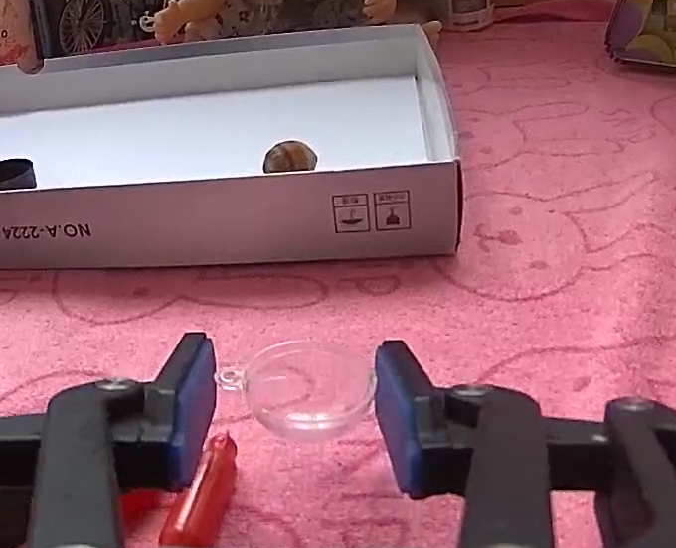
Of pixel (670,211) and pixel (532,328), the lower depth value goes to pixel (532,328).
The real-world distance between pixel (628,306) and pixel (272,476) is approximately 122 millimeters.
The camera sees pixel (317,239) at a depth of 258 millimeters.
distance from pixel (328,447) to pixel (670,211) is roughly 169 millimeters
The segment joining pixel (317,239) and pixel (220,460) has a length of 105 millimeters.
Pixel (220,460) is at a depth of 172 millimeters.
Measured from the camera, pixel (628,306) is 222 millimeters away.
